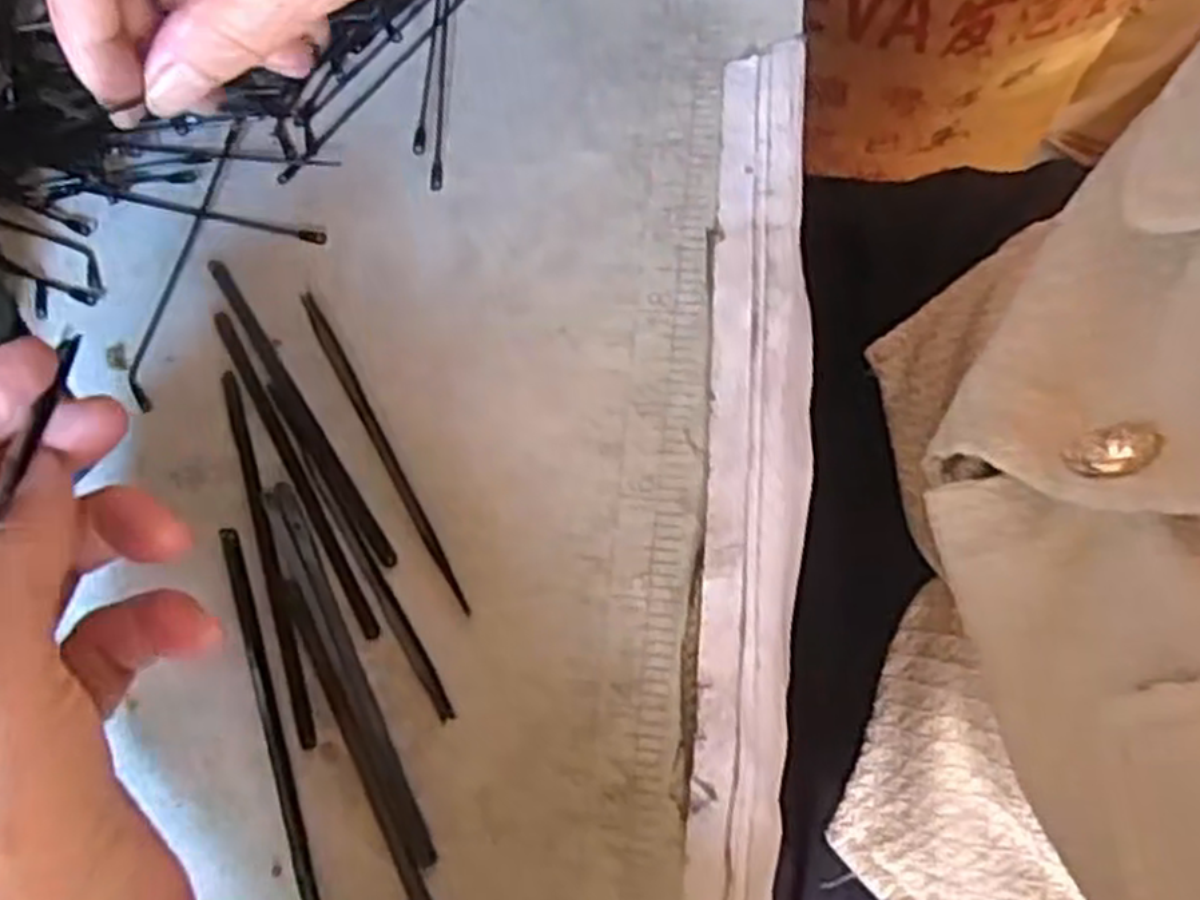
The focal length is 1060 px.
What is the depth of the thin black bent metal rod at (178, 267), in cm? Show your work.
Edge pixels: (230, 123), (136, 403)
Physical size ≈ 8.3 cm
Size in pixels = √((230 − 136)² + (403 − 123)²) = 295 px
Distance = focal length × physical size / size in pixels = 1060 × 8.3 / 295 = 29.8 cm
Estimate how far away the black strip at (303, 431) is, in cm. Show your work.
Edge pixels: (210, 263), (387, 566)
Physical size ≈ 9.3 cm
Size in pixels = √((387 − 210)² + (566 − 263)²) = 351 px
Distance = focal length × physical size / size in pixels = 1060 × 9.3 / 351 = 28.1 cm
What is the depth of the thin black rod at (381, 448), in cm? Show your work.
Edge pixels: (303, 293), (466, 615)
Physical size ≈ 9.4 cm
Size in pixels = √((466 − 303)² + (615 − 293)²) = 361 px
Distance = focal length × physical size / size in pixels = 1060 × 9.4 / 361 = 27.6 cm
